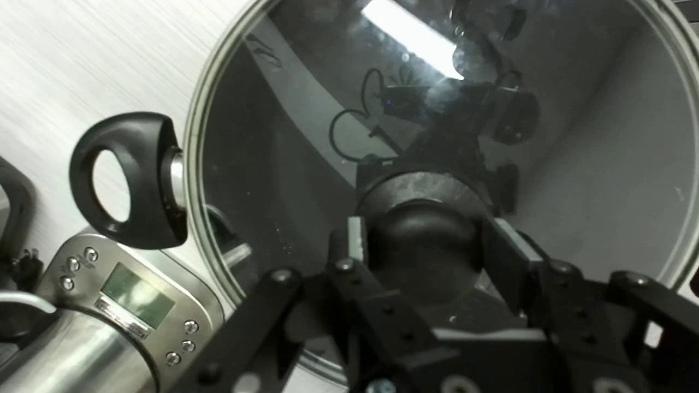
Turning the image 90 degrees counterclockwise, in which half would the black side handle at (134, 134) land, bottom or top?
bottom
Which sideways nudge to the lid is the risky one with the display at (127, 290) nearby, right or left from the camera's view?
left
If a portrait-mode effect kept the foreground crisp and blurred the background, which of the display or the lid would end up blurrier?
the display
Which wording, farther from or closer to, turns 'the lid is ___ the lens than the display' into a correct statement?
closer to
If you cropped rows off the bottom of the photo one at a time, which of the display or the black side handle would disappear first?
the display
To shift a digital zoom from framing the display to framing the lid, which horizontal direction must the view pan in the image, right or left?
right
